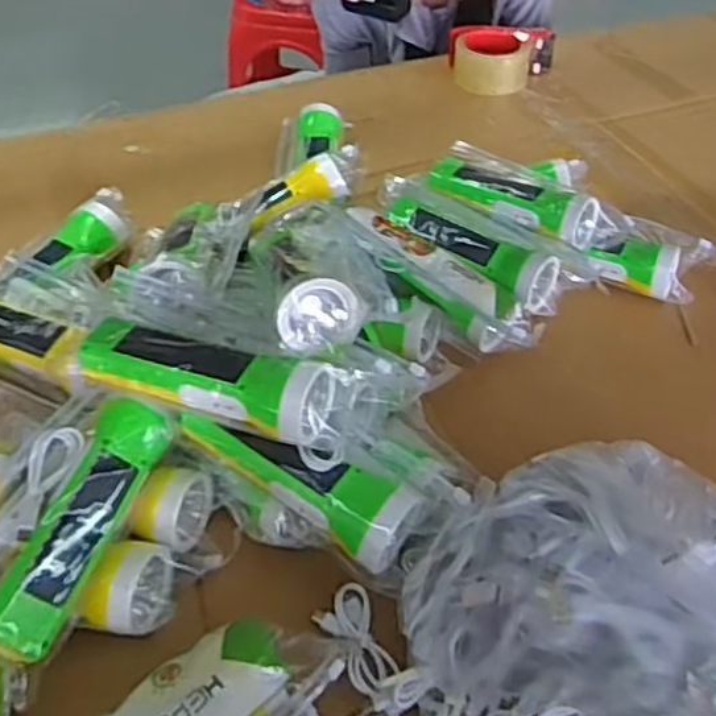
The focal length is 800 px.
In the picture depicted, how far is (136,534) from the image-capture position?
552mm

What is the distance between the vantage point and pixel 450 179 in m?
0.756

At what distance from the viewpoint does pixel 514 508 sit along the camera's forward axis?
19.29 inches

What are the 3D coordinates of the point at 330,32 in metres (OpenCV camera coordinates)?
(-0.047, -0.605, 1.409)

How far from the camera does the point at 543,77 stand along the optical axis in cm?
108.3

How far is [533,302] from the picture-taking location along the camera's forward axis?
679 millimetres

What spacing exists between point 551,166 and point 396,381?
379mm

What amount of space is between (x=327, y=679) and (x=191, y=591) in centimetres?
11.7

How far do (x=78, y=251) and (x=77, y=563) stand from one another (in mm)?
335

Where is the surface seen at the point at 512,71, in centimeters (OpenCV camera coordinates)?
(21.2, -39.0, 101.7)

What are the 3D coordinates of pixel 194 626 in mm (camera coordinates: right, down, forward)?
(-99, 165, 554)

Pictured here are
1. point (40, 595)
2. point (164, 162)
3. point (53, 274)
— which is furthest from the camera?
point (164, 162)

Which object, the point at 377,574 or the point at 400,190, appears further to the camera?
the point at 400,190

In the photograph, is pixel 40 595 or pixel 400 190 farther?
pixel 400 190

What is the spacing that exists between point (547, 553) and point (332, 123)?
1.943ft

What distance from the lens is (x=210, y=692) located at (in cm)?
47.5

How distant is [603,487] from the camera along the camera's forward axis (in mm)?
466

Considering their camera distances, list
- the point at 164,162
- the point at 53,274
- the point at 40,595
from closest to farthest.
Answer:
the point at 40,595
the point at 53,274
the point at 164,162

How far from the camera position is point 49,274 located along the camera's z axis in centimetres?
71.6

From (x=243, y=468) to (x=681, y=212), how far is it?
1.872 feet

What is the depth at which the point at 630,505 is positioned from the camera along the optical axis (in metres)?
0.446

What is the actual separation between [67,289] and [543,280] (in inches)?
15.78

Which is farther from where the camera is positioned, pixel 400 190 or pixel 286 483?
pixel 400 190
